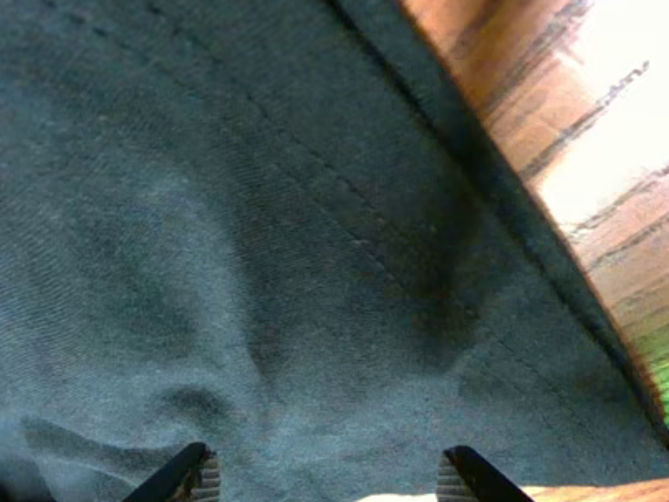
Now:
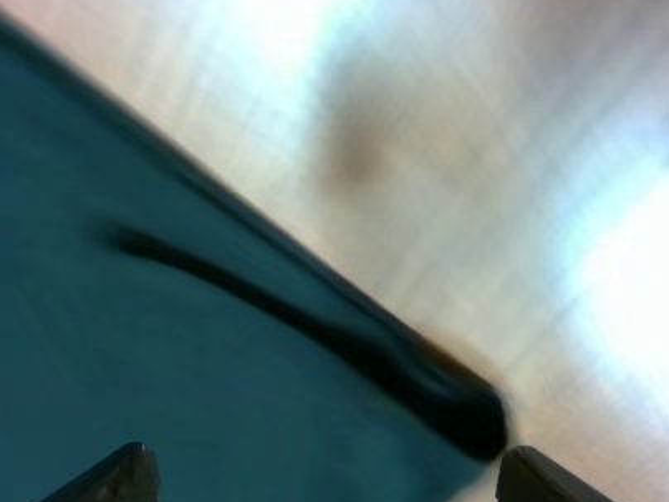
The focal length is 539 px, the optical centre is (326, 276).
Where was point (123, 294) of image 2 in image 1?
out of view
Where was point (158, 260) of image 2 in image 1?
out of view
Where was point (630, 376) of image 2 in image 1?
out of view
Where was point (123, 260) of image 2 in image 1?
out of view
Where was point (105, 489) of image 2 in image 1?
on the gripper
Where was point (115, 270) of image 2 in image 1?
out of view
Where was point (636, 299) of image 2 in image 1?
out of view
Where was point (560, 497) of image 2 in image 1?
on the gripper
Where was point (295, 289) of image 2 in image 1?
out of view
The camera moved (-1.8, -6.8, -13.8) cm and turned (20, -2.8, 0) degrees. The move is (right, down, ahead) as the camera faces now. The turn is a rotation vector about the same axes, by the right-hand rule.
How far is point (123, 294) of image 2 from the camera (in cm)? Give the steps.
Same point in image 1: out of view, so can't triangulate
Depth ≈ 19.1 cm
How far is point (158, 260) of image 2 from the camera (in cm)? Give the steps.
Same point in image 1: out of view, so can't triangulate
Depth ≈ 18.2 cm
